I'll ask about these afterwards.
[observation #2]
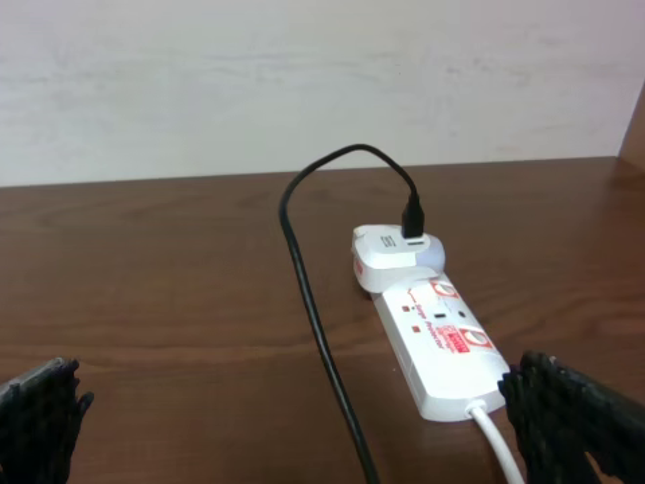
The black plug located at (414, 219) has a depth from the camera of 35.7 cm.
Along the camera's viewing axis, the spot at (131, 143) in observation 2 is 54.5 cm out.
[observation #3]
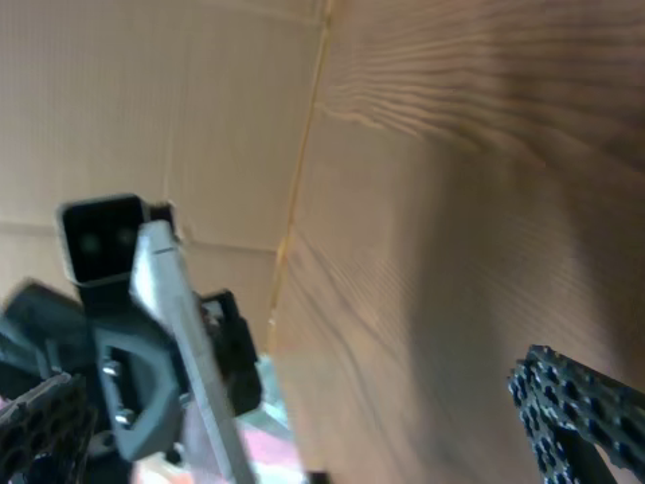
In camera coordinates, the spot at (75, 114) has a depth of 61.2 cm.
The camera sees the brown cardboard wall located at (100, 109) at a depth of 61.9 cm.
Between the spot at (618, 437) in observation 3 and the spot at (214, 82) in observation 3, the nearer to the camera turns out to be the spot at (618, 437) in observation 3.
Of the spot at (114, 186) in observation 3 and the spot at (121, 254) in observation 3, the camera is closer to the spot at (121, 254) in observation 3.
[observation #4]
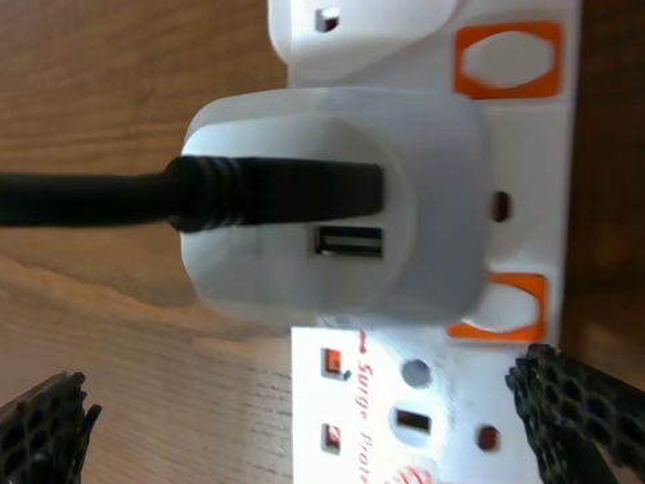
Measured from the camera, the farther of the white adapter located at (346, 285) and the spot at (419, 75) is the spot at (419, 75).
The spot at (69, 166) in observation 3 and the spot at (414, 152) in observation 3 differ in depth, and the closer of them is the spot at (414, 152) in observation 3.
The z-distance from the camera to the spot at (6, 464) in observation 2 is 6.8 cm.
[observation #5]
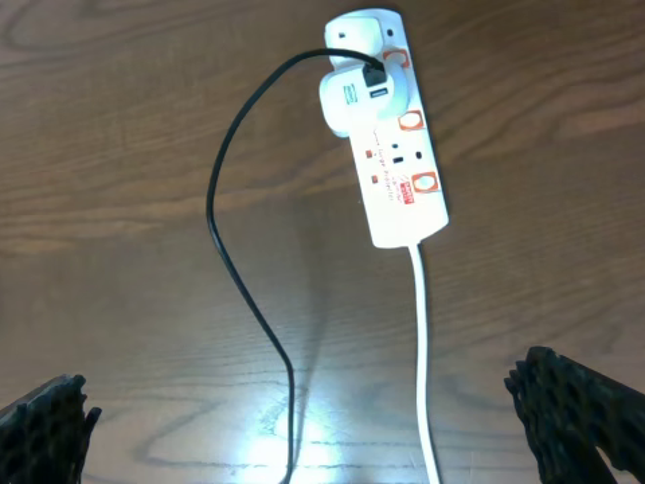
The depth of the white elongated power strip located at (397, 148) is 37.4 cm.
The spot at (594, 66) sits 38.2 cm from the camera.
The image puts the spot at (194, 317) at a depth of 42.2 cm.
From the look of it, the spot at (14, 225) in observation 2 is 47.9 cm from the camera.
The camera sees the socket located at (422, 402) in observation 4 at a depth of 11.1 cm.
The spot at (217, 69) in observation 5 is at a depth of 42.1 cm.
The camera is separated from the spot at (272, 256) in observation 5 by 41.3 cm.
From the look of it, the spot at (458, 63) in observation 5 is 39.4 cm from the camera.
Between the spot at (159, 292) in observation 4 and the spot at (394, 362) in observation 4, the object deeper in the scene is the spot at (159, 292) in observation 4.
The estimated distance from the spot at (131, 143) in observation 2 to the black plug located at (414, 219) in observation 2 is 38.9 cm.
